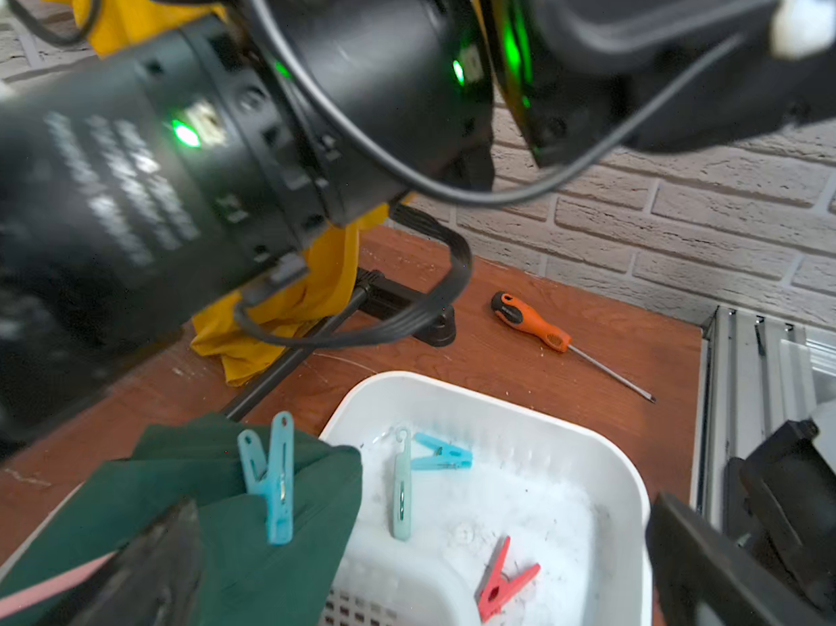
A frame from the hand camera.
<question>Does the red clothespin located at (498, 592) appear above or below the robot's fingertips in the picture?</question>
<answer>Below.</answer>
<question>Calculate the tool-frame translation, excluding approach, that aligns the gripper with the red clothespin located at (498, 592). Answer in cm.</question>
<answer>Right: 5.2 cm and down: 26.7 cm.</answer>
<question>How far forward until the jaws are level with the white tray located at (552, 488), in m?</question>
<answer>0.202 m.</answer>
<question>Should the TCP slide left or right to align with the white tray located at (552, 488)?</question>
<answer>Right.</answer>
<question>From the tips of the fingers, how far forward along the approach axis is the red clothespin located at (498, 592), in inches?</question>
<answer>5.0 in.</answer>
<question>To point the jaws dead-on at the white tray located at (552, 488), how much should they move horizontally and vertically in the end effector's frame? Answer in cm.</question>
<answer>Right: 10.8 cm and down: 25.9 cm.</answer>
